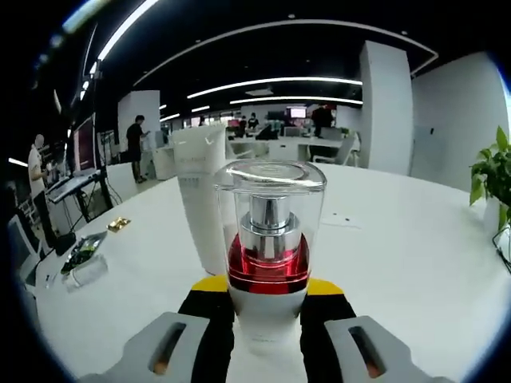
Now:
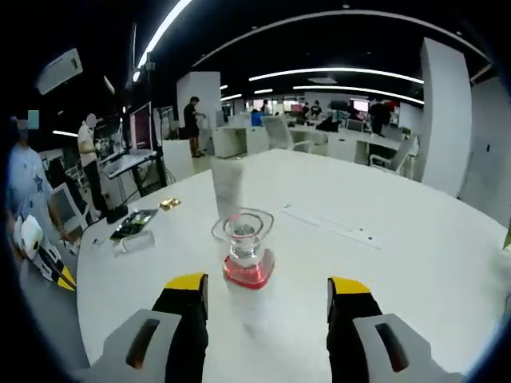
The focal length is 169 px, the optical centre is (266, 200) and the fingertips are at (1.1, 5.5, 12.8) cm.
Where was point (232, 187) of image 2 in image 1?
[207, 161]
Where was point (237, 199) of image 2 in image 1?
[214, 179]
